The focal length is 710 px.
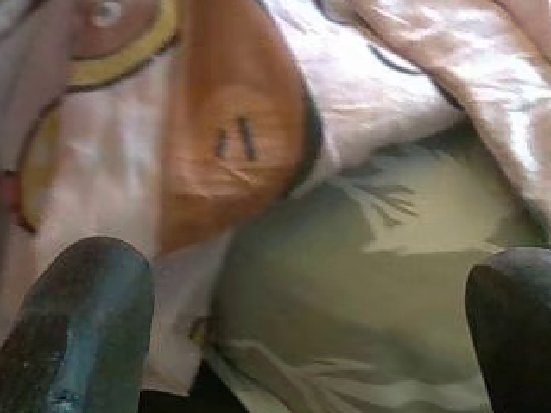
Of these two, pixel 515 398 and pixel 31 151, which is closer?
pixel 515 398

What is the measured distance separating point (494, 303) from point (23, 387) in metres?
0.062

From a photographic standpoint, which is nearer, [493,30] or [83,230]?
[83,230]

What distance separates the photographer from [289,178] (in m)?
0.284

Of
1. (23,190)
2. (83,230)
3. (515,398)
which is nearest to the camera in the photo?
(515,398)

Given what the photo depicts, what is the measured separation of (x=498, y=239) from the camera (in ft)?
1.026

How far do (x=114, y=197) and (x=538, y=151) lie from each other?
17.9cm

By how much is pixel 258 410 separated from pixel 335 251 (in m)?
0.155

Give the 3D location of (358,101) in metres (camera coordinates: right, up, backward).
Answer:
(0.034, 0.043, -0.291)

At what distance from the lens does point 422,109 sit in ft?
0.986

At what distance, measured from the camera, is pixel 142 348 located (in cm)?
9.4

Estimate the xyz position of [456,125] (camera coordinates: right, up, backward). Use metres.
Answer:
(0.083, 0.037, -0.323)

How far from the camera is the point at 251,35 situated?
0.283m

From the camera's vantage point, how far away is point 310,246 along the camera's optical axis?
1.081 feet

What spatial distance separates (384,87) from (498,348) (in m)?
0.216

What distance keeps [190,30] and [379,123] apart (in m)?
0.087

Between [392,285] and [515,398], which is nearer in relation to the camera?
[515,398]

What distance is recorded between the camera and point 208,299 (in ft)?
1.180

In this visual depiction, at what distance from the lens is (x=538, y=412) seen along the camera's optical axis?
81 millimetres

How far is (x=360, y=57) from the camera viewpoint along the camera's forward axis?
0.996 ft

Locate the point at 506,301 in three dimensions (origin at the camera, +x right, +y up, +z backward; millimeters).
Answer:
(30, -13, -91)

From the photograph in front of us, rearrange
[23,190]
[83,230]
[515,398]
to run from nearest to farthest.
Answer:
[515,398]
[83,230]
[23,190]

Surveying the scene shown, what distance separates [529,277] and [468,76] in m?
0.233
